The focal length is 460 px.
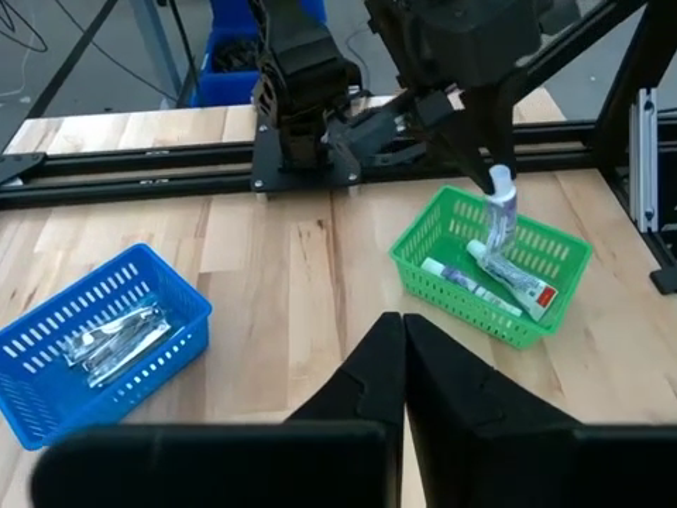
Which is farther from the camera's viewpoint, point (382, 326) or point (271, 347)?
point (271, 347)

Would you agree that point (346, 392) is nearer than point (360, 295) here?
Yes

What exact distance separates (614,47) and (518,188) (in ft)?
7.555

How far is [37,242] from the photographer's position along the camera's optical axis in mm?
514

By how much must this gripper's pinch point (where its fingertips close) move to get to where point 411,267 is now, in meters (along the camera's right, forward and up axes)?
(0.049, 0.292, 0.008)

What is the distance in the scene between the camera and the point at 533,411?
0.196 ft

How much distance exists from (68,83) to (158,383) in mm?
2555

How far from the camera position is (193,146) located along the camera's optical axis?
580mm

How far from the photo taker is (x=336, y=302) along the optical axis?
442 millimetres

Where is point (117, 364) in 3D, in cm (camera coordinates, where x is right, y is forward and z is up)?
(-18.8, 39.8, -9.5)

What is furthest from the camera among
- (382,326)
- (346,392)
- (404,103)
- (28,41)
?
(28,41)

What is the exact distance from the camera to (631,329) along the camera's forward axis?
405 millimetres

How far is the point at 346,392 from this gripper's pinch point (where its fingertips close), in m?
0.044

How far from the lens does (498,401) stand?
6.3 centimetres

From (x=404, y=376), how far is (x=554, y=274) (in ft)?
1.332

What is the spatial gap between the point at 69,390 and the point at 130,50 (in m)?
2.715

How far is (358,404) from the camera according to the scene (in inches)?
2.50

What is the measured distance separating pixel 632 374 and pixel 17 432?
0.474 meters

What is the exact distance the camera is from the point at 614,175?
1.754ft

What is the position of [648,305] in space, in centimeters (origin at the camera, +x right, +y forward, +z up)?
(29.7, 42.0, -4.9)

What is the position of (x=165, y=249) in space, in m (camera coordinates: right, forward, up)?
(-0.184, 0.497, 0.005)

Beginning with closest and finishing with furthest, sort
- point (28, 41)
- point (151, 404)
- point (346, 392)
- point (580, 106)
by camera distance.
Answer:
1. point (346, 392)
2. point (151, 404)
3. point (580, 106)
4. point (28, 41)

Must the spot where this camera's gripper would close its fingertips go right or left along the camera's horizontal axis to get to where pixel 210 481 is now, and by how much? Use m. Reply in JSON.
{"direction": "left", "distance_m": 0.026}

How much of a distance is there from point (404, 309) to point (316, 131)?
0.214m

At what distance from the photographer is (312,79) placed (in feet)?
1.441

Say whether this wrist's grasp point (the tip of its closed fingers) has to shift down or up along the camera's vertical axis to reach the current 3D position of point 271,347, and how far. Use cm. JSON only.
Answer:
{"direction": "down", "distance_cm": 6.4}
